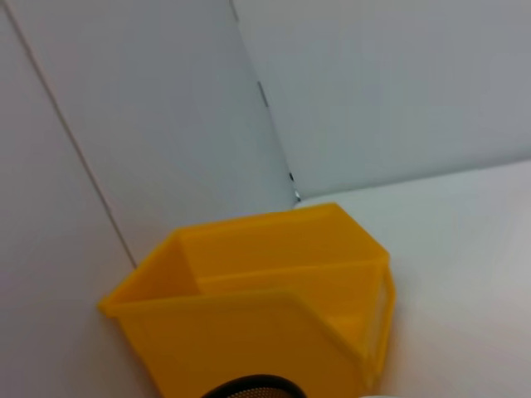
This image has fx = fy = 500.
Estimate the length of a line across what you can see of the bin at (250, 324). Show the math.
True size ~ 25.3 cm
Opposite edges: (101, 300), (394, 300)
Size in pixels = 394 - 101 = 293 px
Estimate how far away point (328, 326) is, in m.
0.35
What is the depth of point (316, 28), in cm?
71.5
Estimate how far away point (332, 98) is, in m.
0.75
